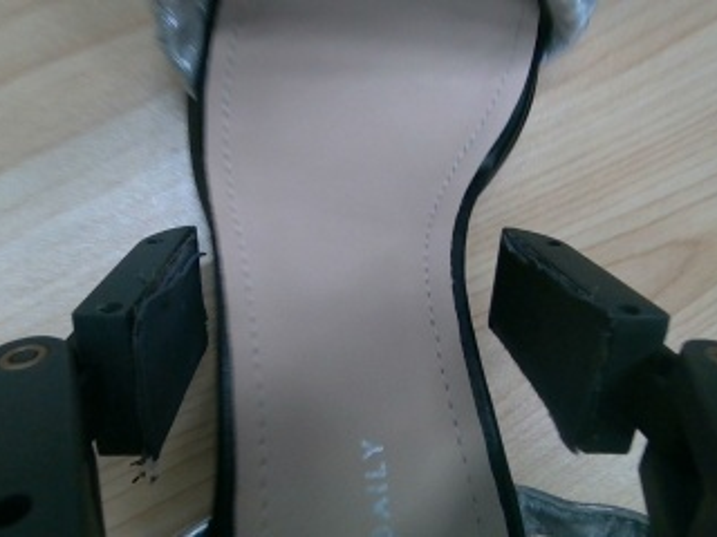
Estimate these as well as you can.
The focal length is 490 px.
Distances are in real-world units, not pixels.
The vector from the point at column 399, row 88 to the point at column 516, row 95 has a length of 0.030 m.
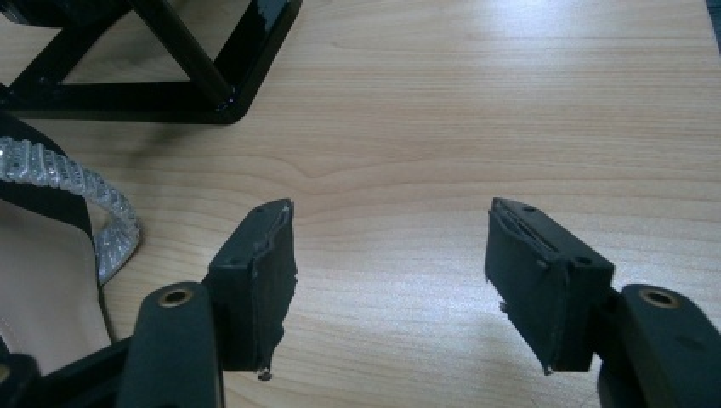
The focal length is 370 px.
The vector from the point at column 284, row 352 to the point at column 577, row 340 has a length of 0.125 m.
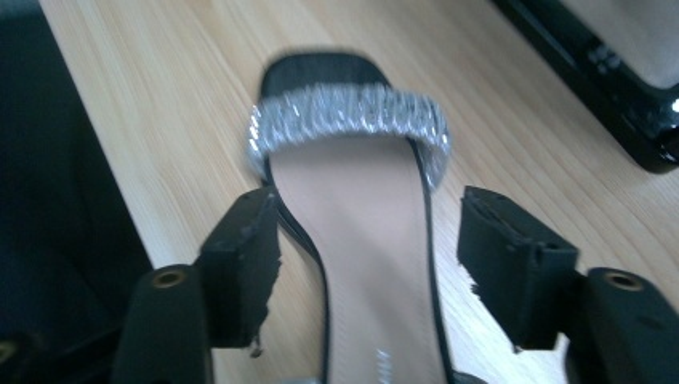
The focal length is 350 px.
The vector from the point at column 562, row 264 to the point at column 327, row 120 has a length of 0.131 m.
